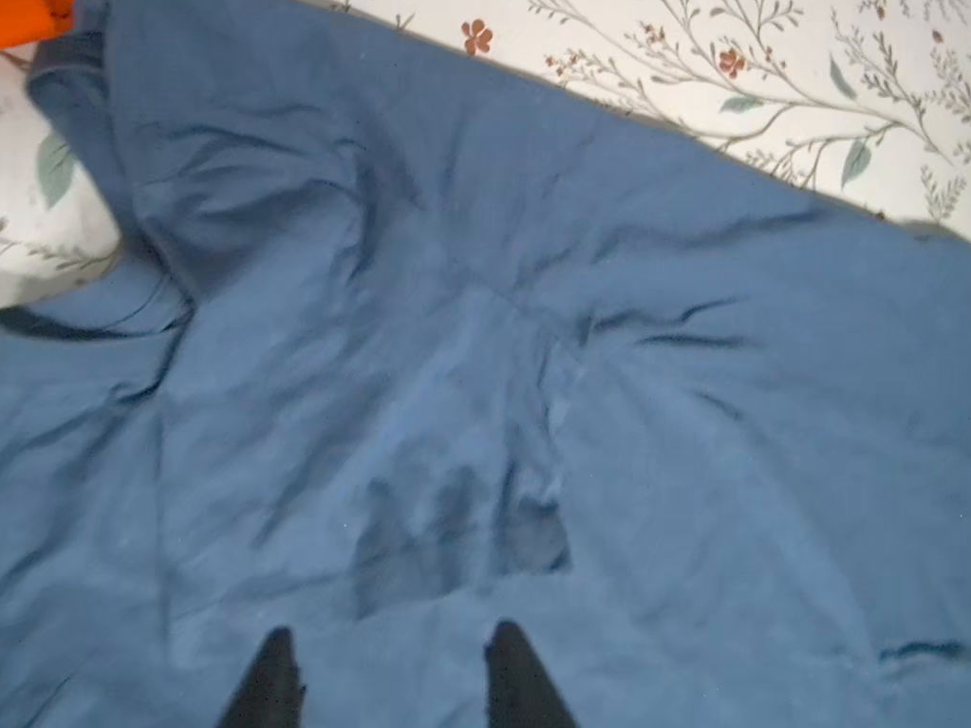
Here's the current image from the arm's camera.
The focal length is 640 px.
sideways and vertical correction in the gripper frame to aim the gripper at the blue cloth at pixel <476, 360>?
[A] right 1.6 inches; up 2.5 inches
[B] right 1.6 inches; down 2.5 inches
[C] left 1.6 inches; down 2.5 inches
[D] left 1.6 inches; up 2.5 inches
B
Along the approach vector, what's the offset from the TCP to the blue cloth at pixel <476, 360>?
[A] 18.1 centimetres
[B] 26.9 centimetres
A
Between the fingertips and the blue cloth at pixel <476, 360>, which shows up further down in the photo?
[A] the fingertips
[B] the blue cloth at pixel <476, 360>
A
